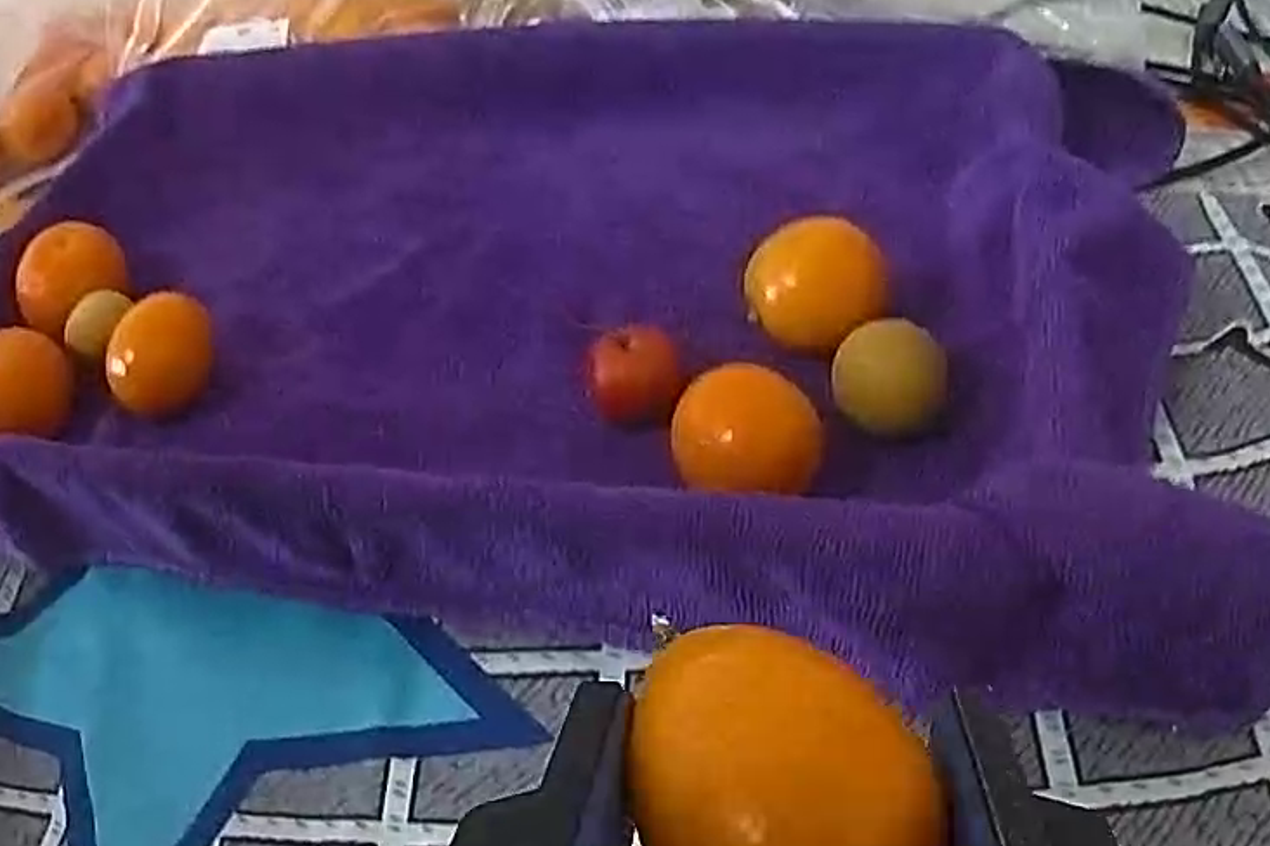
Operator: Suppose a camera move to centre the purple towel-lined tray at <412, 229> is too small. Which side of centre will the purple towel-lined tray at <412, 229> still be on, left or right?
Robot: left
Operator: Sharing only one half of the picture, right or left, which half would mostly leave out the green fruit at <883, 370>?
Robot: left
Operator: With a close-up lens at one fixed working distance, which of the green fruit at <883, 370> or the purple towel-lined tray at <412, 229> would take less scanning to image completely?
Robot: the green fruit
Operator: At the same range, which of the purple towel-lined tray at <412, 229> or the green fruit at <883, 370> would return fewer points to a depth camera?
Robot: the green fruit
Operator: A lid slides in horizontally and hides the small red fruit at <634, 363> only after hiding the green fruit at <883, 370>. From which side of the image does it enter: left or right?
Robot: right
